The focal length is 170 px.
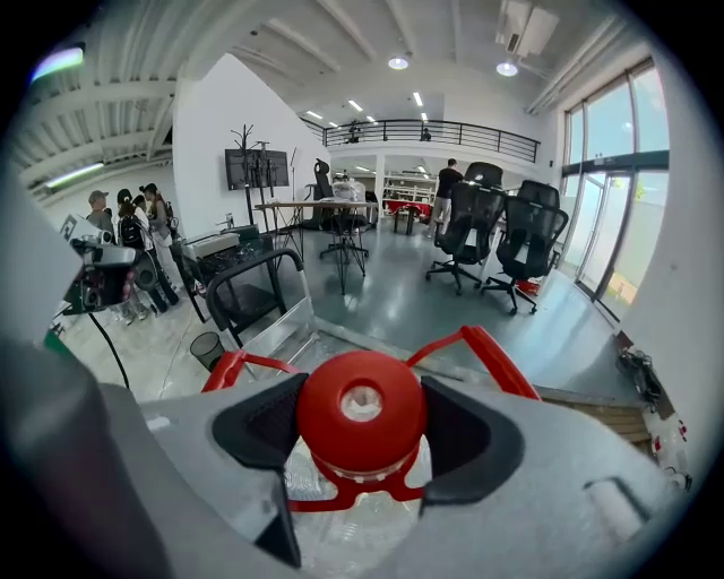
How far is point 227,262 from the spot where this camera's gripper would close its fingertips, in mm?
1056

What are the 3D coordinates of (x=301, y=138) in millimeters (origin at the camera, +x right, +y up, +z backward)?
(-1366, 3467, -2970)

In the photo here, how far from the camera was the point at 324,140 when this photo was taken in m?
5.252

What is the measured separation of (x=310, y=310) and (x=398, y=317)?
0.639 metres

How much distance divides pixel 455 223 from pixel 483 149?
5.449 meters

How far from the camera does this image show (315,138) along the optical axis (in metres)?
3.361

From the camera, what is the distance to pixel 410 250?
266.0 centimetres

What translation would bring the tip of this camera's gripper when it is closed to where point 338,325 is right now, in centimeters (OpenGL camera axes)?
(-15.3, -17.9, -105.2)

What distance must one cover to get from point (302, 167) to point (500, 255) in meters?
4.133

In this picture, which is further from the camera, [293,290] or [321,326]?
[293,290]

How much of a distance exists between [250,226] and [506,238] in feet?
6.772

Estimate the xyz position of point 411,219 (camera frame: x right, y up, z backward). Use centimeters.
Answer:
(112.6, 164.3, -365.4)

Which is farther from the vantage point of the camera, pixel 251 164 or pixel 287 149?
pixel 287 149

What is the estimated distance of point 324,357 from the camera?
104.4 centimetres

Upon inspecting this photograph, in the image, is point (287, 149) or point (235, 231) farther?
point (287, 149)

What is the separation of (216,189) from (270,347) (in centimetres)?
290.2

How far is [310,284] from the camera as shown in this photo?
63.98 inches

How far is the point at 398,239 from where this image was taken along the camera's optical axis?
329.6 centimetres

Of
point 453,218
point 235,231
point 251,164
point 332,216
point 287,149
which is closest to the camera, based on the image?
point 235,231

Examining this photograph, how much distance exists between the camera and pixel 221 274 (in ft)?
1.775

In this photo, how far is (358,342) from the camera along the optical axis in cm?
113.0

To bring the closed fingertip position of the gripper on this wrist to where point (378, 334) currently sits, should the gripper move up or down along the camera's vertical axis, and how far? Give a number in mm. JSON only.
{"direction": "down", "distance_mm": 227}

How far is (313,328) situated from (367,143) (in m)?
6.548

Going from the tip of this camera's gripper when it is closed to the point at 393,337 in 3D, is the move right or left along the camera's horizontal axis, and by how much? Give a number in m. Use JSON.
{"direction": "right", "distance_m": 0.208}

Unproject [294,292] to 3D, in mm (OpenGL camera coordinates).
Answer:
(-625, -6, -1525)

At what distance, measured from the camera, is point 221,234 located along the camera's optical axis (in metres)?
0.857

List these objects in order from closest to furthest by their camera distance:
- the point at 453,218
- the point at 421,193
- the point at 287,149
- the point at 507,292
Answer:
the point at 453,218
the point at 507,292
the point at 287,149
the point at 421,193
